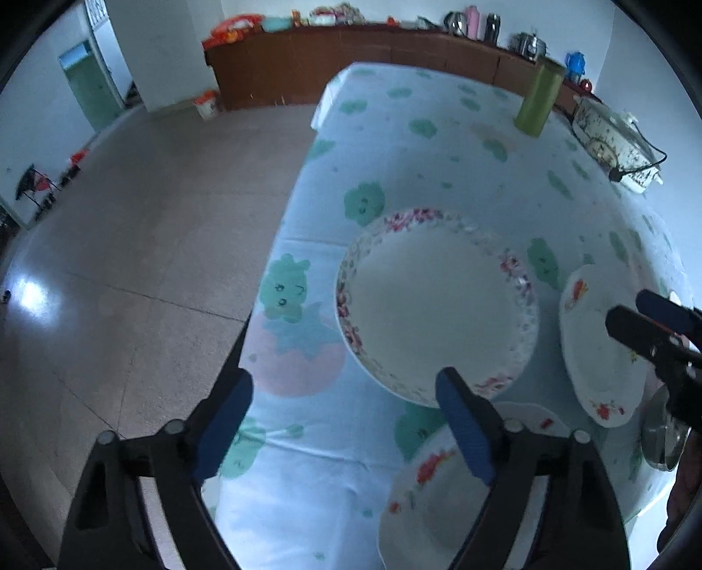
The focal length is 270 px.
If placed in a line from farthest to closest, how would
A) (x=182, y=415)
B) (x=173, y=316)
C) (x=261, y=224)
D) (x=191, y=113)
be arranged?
(x=191, y=113), (x=261, y=224), (x=173, y=316), (x=182, y=415)

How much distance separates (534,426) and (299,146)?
74.42 inches

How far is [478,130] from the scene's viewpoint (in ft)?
1.131

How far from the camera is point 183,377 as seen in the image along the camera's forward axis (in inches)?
39.86

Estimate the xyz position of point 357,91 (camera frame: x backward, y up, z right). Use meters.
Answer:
(-0.407, 0.407, 0.027)

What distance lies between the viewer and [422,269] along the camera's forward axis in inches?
9.29

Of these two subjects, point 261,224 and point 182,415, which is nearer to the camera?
point 182,415

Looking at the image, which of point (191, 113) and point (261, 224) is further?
point (191, 113)

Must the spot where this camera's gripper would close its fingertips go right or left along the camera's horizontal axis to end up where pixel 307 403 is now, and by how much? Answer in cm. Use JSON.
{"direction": "left", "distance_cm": 2.7}

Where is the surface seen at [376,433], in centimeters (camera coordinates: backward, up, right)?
(-18.2, -9.9, 2.4)

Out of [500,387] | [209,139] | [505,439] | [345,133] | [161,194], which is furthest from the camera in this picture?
[209,139]

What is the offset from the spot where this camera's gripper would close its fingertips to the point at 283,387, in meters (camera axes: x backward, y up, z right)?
(-0.068, -0.033, -0.047)

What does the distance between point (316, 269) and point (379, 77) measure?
1.733 ft

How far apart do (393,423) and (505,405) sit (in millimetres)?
85

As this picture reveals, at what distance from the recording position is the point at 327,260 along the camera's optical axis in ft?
0.799

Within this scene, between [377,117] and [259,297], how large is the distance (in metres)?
0.340

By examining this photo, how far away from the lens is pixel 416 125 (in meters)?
0.344

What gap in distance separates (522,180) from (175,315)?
138.5cm

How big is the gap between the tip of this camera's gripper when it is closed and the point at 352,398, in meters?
0.075

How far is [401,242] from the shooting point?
0.241 m

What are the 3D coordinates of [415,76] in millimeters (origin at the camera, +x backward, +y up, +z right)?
(-463, 542, 174)

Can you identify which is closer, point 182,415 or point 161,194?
point 182,415

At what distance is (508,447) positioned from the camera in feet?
0.194

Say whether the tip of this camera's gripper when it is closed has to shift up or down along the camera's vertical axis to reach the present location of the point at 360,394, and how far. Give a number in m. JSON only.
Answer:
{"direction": "down", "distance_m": 0.036}

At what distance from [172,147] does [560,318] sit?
9.161 feet

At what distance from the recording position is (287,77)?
5.384 ft

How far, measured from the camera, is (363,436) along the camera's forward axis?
7.14 inches
